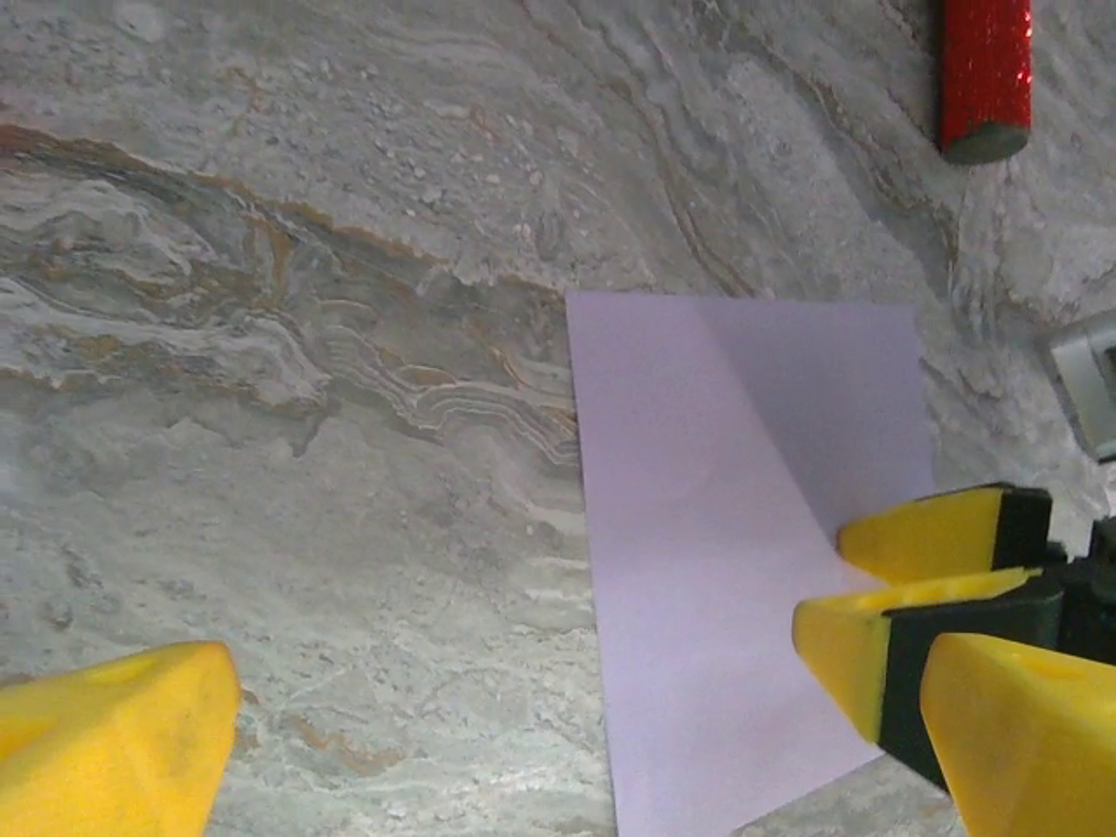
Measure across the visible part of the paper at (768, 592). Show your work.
Physical span ≈ 19.6 cm
Edge pixels: (741, 300), (788, 800)
Span in the image = √((788 − 741)² + (800 − 300)²) = 502 px
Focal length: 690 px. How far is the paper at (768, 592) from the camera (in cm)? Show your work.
Distance = focal length × physical span ÷ span in the image = 690 × 19.6 ÷ 502 = 26.9 cm
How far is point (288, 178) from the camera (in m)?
0.188
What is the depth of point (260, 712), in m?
0.173
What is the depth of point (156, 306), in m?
0.169
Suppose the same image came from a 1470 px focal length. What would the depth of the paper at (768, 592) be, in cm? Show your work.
Distance = focal length × physical span ÷ span in the image = 1470 × 19.6 ÷ 502 = 57.4 cm
